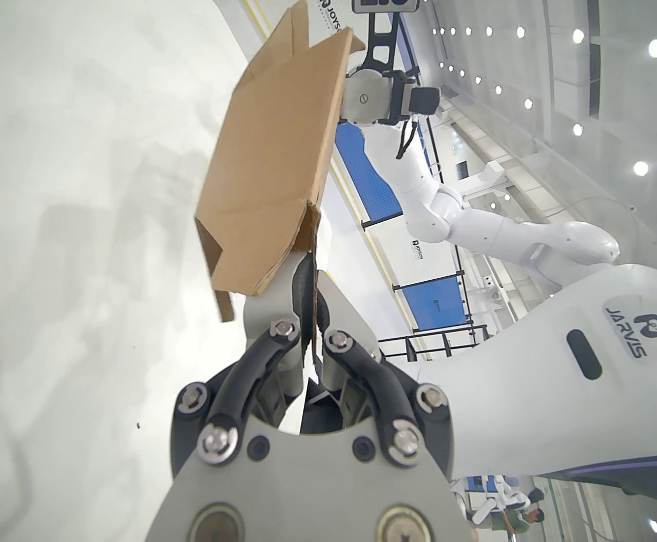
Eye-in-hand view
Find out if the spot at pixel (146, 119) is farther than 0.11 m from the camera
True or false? True
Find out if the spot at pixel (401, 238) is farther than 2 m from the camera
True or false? True
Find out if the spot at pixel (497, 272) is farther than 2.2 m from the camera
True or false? True
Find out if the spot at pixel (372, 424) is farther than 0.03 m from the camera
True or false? True
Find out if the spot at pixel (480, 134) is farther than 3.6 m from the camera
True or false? True
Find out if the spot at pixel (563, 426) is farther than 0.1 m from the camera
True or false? True
